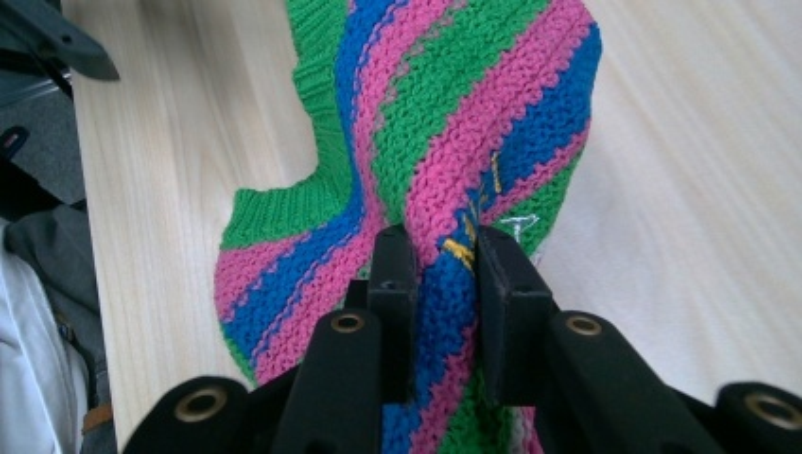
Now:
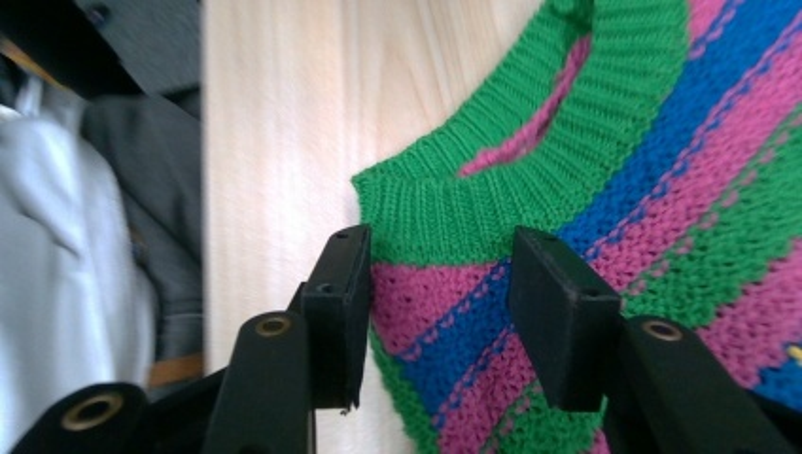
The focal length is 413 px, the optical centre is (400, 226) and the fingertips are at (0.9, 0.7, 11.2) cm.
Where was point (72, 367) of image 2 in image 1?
[19, 428]
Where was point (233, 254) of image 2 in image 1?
[121, 317]
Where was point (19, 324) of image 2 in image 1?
out of view
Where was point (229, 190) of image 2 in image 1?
[112, 266]
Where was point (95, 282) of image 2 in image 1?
[29, 361]
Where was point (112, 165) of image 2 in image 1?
[34, 267]
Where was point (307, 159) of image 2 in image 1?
[159, 238]
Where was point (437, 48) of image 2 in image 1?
[232, 149]
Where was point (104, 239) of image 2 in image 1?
[35, 327]
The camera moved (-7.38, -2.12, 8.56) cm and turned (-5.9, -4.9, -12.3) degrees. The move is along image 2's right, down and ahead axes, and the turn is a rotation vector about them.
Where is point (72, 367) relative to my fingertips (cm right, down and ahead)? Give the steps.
Same point in image 1: (19, 428)
Lens distortion: small
With the camera's turn undone = (19, 428) rotated by (5.9, 4.9, 12.3) degrees = (65, 294)
Disparity in y = 294 - 367 = -73 px
Pixels from centre = 294 - 226 = 68 px
Depth = (focal length * move down - pixels from centre * move ahead) / disparity = (413 * (-2.12) - 68 * 8.56) / (-73) = (-875.56 - 582.08) / (-73) = -1457.64 / (-73) = 20.0 cm
Right of the camera: about -16.1 cm
Down from the camera: about 6.9 cm
Offset = (right, down, depth) - fingertips = (-16.1, 6.9, 20.0) - (0.9, 0.7, 11.2) = (-17.0, 6.2, 8.8) cm
Between the fingers? no
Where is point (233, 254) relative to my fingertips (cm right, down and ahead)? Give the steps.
Same point in image 1: (121, 317)
Lens distortion: too large to triangulate
Depth by eye: about 13.4 cm
Right of the camera = (x - centre x) * depth / focal length = (233 - 400) * 13.4 / 413 = -5.4 cm
Down from the camera = (y - centre y) * depth / focal length = (254 - 226) * 13.4 / 413 = 0.9 cm
Offset = (right, down, depth) - fingertips = (-5.4, 0.9, 13.4) - (0.9, 0.7, 11.2) = (-6.3, 0.2, 2.2) cm
Between the fingers? no
